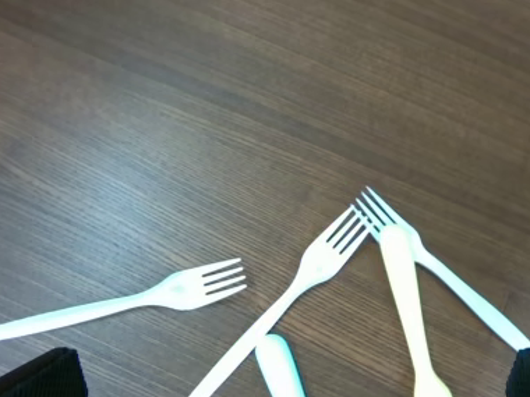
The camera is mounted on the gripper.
To be level with the long fork at (335, 244), the gripper must still advance 213 millimetres.
The angled fork at (193, 287) lies roughly 227 millimetres from the fingertips.
